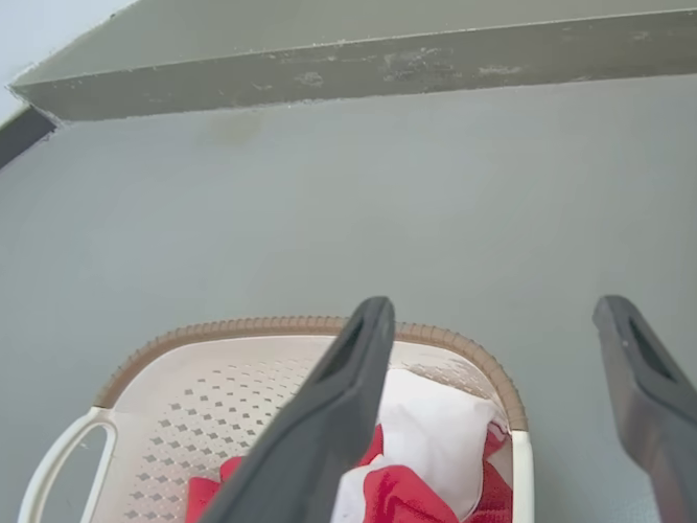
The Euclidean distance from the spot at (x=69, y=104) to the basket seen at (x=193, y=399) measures 59.2 cm.
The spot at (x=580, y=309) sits 39.2 cm from the camera.
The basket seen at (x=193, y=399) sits 39.8 cm from the camera.
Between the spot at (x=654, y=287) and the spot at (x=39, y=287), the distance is 69.5 cm.
